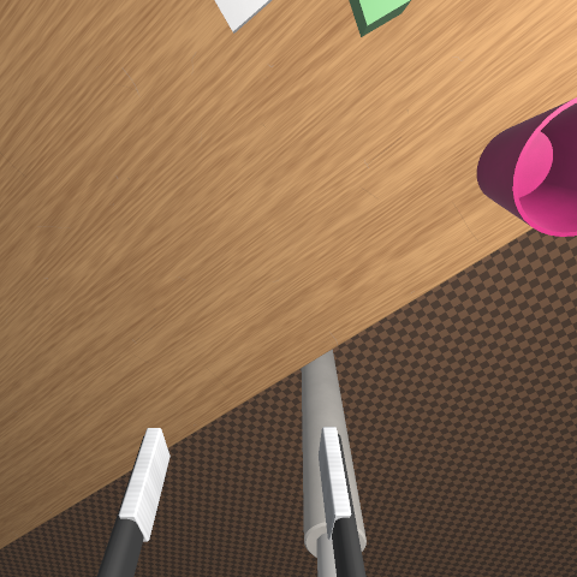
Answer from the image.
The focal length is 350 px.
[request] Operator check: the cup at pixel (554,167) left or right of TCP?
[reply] Right, as far as I can tell.
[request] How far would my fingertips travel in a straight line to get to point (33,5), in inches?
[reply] About 15.2 inches straight-line.
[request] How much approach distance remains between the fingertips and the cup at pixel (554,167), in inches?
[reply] The cup at pixel (554,167) is 9.6 inches ahead.
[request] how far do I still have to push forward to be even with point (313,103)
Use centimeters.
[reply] Point (313,103) is 27.7 centimeters ahead.
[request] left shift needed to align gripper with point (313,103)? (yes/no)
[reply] No
